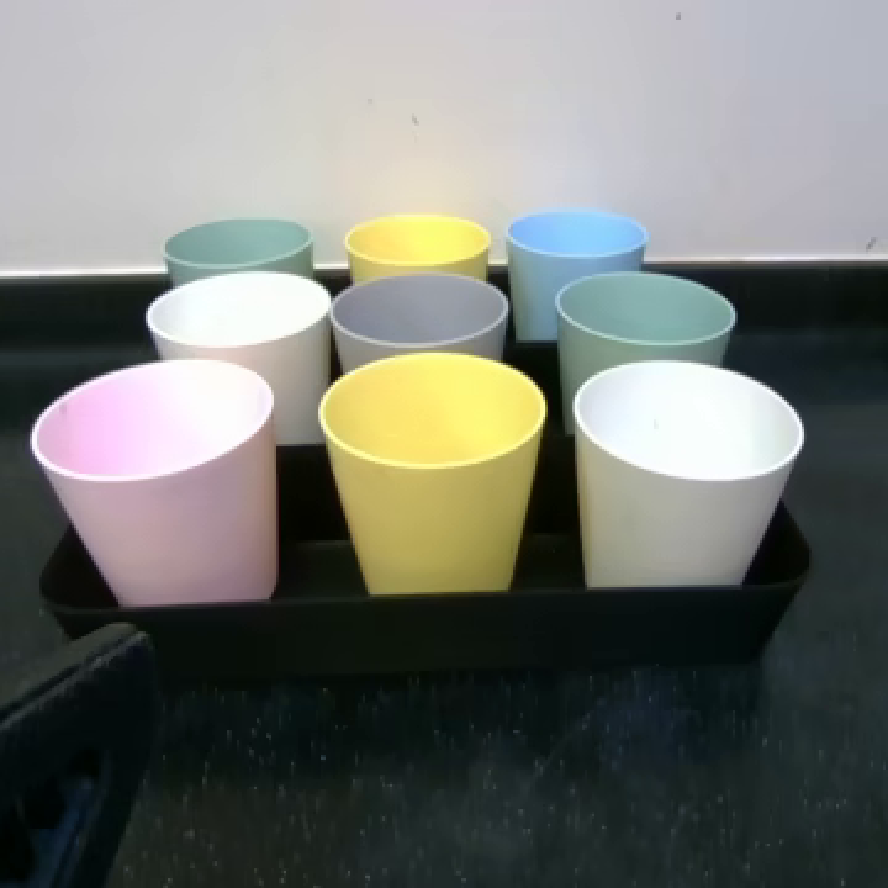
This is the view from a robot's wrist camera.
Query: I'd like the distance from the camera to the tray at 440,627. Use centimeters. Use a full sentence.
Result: From where the picture was taken, the tray at 440,627 is about 26.6 centimeters away.
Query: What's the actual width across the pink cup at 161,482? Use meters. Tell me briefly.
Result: The pink cup at 161,482 measures 0.069 meters across.
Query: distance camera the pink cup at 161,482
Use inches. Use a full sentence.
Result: The camera is separated from the pink cup at 161,482 by 9.3 inches.
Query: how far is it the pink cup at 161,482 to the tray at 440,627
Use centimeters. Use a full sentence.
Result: The direct distance between the pink cup at 161,482 and the tray at 440,627 works out to 9.9 centimeters.
